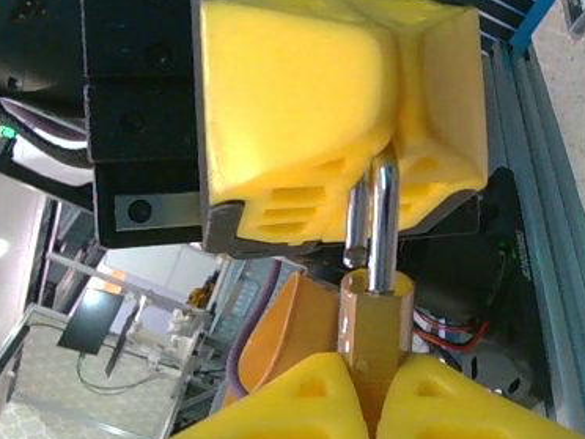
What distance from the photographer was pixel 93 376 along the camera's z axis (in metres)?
3.475

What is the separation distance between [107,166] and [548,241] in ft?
0.969

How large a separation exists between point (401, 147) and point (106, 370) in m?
3.614

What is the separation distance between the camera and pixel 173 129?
0.154 meters

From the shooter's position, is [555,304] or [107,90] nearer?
[107,90]

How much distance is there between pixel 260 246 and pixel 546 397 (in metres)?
0.250

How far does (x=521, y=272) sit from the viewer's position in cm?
37.8

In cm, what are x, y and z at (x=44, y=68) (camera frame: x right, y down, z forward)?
(-8.4, -5.2, 21.6)

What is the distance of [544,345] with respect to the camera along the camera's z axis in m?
0.337

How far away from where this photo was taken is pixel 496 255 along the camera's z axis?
15.20 inches

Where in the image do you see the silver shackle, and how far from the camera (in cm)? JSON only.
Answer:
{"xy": [382, 208], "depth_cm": 8.5}

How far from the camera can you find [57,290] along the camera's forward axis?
162.73 inches

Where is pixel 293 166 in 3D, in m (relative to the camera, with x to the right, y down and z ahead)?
(0.000, -0.008, 0.091)

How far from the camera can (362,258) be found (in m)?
0.096

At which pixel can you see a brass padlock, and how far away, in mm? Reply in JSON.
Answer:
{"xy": [375, 318], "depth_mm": 87}

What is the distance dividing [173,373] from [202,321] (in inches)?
11.70

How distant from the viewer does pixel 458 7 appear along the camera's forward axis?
98 millimetres

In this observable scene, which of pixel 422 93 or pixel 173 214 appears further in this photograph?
pixel 173 214

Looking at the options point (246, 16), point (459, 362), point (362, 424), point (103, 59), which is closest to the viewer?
point (362, 424)
